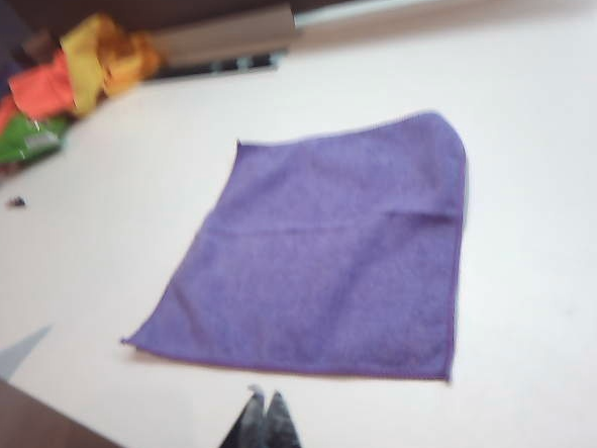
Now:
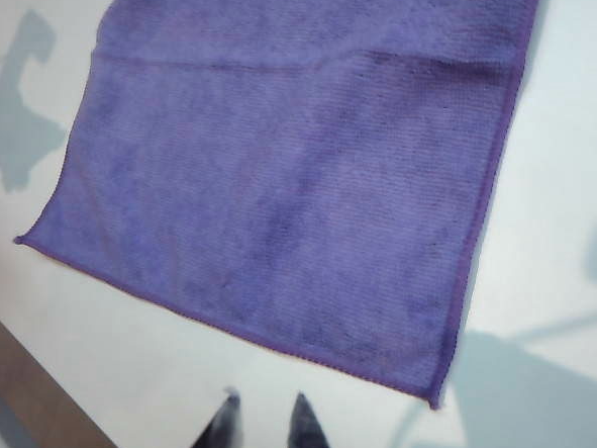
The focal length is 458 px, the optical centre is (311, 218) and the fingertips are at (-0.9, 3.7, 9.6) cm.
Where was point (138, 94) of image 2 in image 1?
[231, 249]
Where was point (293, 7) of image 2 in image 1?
[336, 203]
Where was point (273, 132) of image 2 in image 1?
[328, 259]
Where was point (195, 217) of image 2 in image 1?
[273, 310]
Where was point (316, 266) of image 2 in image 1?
[362, 321]
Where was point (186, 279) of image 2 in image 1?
[268, 344]
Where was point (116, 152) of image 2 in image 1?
[213, 280]
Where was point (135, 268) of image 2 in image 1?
[224, 346]
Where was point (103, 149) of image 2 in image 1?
[203, 279]
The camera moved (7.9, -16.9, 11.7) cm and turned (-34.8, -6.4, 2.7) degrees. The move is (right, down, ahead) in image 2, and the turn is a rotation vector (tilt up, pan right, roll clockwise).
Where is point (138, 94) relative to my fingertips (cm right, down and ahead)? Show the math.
Match in image 1: (231, 249)
Lens distortion: small
With the camera's turn undone = (231, 249) rotated by (34.8, 6.4, -2.7) degrees = (270, -51)
Disparity in y = -51 - 94 = -145 px
Pixels from centre = -51 - 218 = -269 px
Depth = (focal length × move down - pixels from centre × move ahead) / disparity = (458 × (-16.9) - (-269) × 11.7) / (-145) = (-7740.2 - (-3147.3)) / (-145) = -4592.9 / (-145) = 31.7 cm
Right of the camera = (x - centre x) × depth / focal length = (138 - 311) × 31.7 / 458 = -12.0 cm
Down from the camera = (y - centre y) × depth / focal length = (94 - 218) × 31.7 / 458 = -8.6 cm
From the fingertips = (right, down, depth) - fingertips = (-12.0, -8.6, 31.7) - (-0.9, 3.7, 9.6) = (-11.1, -12.3, 22.1) cm
If I closed now, would that point be between the fingertips? no
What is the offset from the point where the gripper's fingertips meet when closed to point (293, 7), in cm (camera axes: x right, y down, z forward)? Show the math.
Match in image 1: (336, 203)
Lens distortion: small
With the camera's turn undone = (336, 203) rotated by (34.8, 6.4, -2.7) degrees = (394, -129)
Disparity in y = -129 - 7 = -136 px
Pixels from centre = -129 - 218 = -347 px
Depth = (focal length × move down - pixels from centre × move ahead) / disparity = (458 × (-16.9) - (-347) × 11.7) / (-136) = (-7740.2 - (-4059.9)) / (-136) = -3680.3 / (-136) = 27.1 cm
Right of the camera = (x - centre x) × depth / focal length = (293 - 311) × 27.1 / 458 = -1.1 cm
Down from the camera = (y - centre y) × depth / focal length = (7 - 218) × 27.1 / 458 = -12.5 cm
From the fingertips = (right, down, depth) - fingertips = (-1.1, -12.5, 27.1) - (-0.9, 3.7, 9.6) = (-0.2, -16.2, 17.5) cm
If I closed now, would that point be between the fingertips? no
